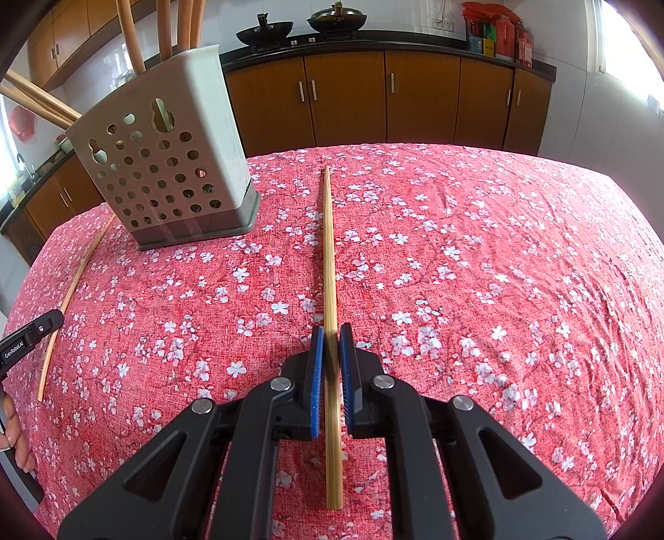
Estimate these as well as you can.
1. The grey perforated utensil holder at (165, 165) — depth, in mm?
about 139 mm
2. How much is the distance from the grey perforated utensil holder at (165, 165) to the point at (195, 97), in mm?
about 56 mm
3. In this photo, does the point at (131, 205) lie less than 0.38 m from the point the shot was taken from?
yep
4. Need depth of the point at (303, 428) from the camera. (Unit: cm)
about 6 cm
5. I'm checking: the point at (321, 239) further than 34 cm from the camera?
nope
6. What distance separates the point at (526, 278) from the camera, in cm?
about 14 cm
